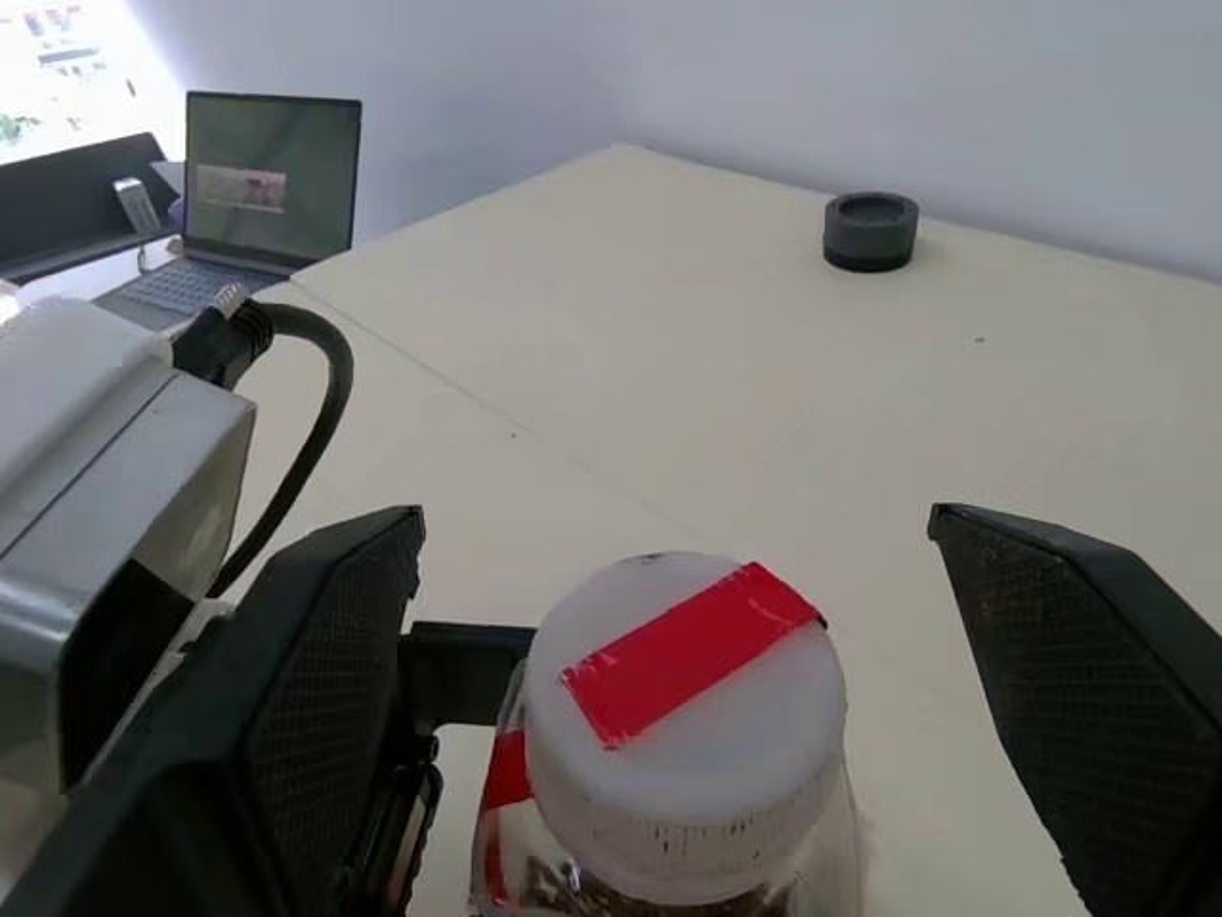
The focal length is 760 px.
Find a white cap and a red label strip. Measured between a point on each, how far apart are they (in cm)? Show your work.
White cap: pixel (690, 812), depth ≈ 7.4 cm
Red label strip: pixel (646, 673), depth ≈ 8.6 cm
Difference in the image plane ≈ 1.1 cm
Depth difference = 8.6 - 7.4 = 1.2 cm
Total distance = √(difference in the image plane² + depth difference²) = √(1.1² + 1.2²) = 1.6 cm
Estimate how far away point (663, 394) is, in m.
0.435
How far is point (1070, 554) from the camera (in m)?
0.076
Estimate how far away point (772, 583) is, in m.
0.096
